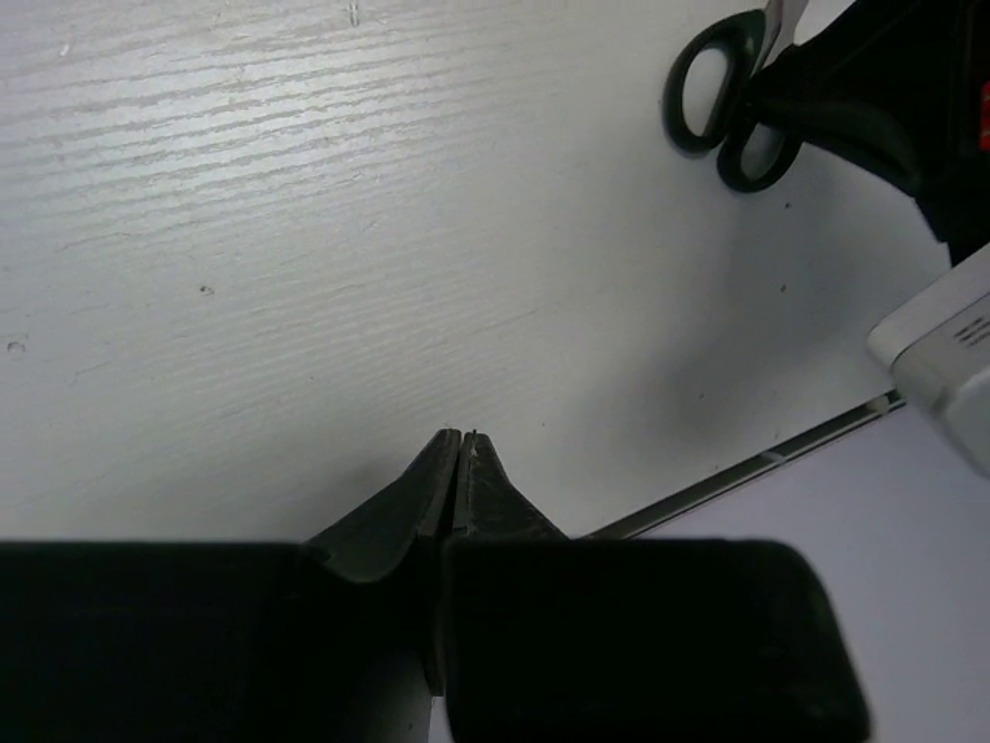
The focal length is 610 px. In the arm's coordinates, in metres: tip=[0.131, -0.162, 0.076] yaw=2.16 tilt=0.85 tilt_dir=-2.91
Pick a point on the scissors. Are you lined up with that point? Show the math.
Scissors: at (751, 37)
Where the gripper would land, going straight down: (398, 406)
Offset right in the picture ~ 0.136 m
Offset up in the picture ~ 0.137 m
Picture right, in the arm's axes = (cos(yaw), sin(yaw)) = (cos(2.16), sin(2.16)) = (-0.556, 0.831)
Picture up, in the arm's axes = (-sin(yaw), cos(yaw)) = (-0.831, -0.556)
Move = offset right * picture right + offset up * picture up = 0.136 * (-0.556, 0.831) + 0.137 * (-0.831, -0.556) = (-0.189, 0.037) m
New position = tip + move = (0.131, -0.162) + (-0.189, 0.037) = (-0.058, -0.125) m
Distance to move = sqrt((-0.189)**2 + 0.037**2) = 0.193 m
Lined up (within 0.02 m)? 0.193 >= 0.02, so no
